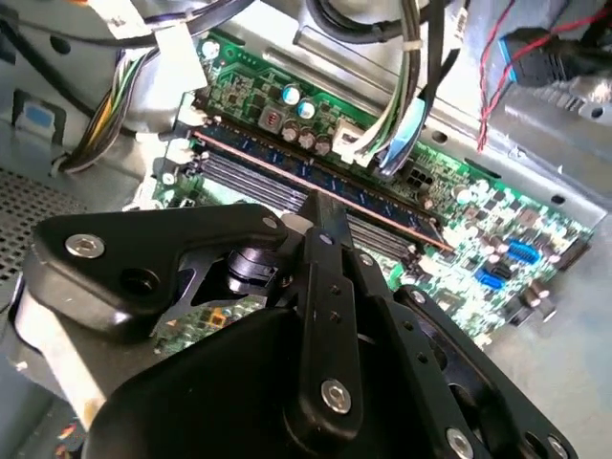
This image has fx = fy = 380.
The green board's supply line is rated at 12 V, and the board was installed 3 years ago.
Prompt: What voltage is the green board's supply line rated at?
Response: 12 V

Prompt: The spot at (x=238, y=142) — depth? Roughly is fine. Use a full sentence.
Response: The estimated depth of the spot at (x=238, y=142) from the camera is 177 millimetres.

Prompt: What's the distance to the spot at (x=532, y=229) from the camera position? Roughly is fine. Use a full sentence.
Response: The spot at (x=532, y=229) is at a depth of 222 millimetres.

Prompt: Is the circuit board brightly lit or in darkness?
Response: Brightly lit

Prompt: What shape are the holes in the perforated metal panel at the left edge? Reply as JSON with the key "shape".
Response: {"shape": "round"}

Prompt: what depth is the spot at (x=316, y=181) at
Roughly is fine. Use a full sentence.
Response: In camera coordinates, the spot at (x=316, y=181) has a depth of 178 millimetres.

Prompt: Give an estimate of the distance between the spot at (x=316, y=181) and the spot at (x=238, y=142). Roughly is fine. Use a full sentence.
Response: Taking depth into account, the spot at (x=316, y=181) and the spot at (x=238, y=142) are 41 millimetres apart.

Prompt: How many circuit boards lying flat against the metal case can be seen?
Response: One

